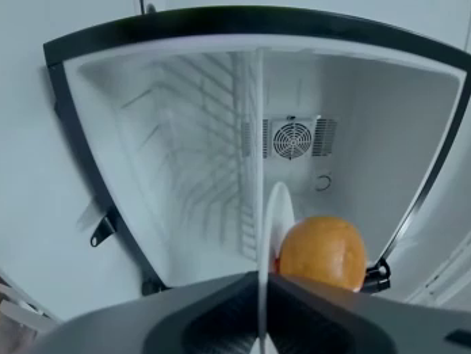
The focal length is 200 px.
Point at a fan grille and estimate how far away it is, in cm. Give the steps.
Pixel: (291, 141)
Edges: (274, 141), (311, 141)
Apparent size = 311 − 274 = 37 px
True size ≈ 8.1 cm
Distance = focal length × true size / apparent size = 200 × 8.1 / 37 = 43.8 cm
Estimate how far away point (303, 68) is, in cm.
34.7
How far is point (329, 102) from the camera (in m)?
0.389
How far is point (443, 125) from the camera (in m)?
0.209
